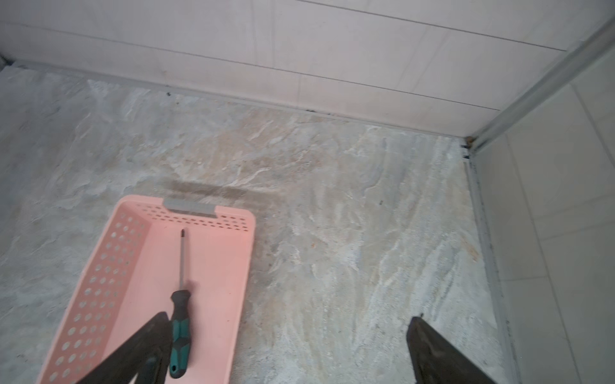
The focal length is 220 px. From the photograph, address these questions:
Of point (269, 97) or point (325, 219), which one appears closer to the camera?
point (325, 219)

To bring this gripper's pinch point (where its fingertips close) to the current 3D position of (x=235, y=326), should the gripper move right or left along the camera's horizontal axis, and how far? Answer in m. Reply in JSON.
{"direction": "left", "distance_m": 0.085}

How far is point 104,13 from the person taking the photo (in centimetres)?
38.6

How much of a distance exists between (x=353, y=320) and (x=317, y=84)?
44.6 centimetres

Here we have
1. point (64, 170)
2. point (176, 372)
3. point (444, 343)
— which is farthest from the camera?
point (64, 170)

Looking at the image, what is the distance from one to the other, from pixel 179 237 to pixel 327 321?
29.7 centimetres

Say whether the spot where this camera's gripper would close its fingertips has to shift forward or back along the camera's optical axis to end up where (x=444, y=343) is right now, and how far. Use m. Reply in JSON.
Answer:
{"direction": "back", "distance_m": 0.021}

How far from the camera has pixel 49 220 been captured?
1.300 ft

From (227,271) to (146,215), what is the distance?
0.17m

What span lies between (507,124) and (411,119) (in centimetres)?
19.1

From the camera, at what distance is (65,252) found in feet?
1.23

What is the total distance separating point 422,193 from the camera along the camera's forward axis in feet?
1.52

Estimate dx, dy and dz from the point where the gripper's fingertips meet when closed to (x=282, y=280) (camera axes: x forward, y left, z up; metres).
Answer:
(0.285, 0.027, -0.080)

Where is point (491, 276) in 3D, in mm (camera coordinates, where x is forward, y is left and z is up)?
(404, -360, -133)

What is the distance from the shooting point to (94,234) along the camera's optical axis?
0.39m

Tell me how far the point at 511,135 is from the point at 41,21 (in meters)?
0.95

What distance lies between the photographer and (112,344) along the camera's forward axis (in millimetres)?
331

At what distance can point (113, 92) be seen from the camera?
51.9 centimetres

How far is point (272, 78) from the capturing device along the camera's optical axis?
471 millimetres

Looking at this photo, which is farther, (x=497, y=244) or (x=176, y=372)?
(x=497, y=244)

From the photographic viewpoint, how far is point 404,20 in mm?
360

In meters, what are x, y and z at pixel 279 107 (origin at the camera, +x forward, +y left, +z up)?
(0.533, 0.049, 0.216)

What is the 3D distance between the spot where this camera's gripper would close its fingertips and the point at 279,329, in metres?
0.30

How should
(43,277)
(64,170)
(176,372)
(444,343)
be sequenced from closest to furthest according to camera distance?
(444,343) < (176,372) < (43,277) < (64,170)

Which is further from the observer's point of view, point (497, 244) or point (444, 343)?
point (497, 244)

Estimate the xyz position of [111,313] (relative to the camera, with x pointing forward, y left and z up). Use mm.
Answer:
(335, 290, -163)

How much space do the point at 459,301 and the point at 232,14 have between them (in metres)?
0.62
